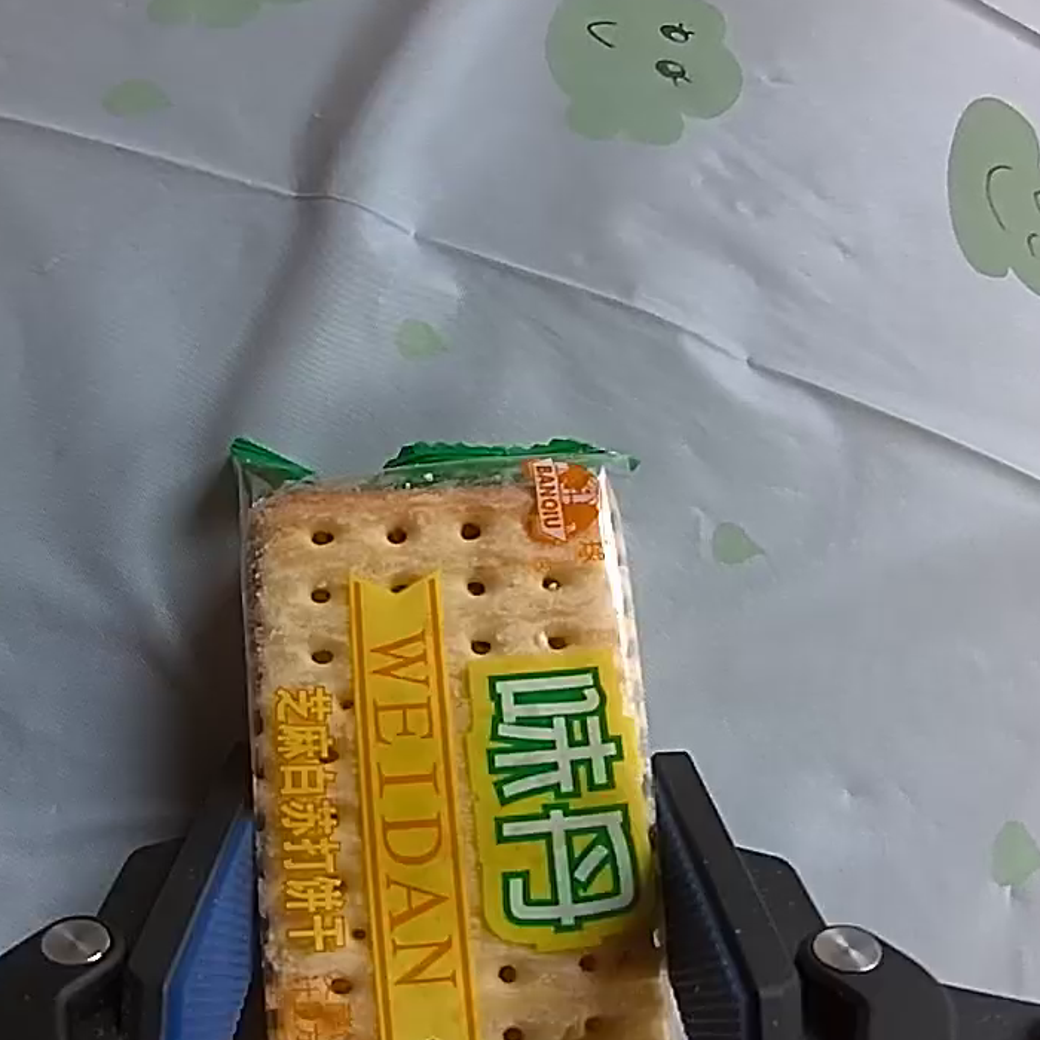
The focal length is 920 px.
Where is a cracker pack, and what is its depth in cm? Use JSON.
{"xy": [467, 988], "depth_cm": 9.3}
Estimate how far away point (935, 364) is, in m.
0.161
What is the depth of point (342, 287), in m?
0.150
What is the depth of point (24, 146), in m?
0.153
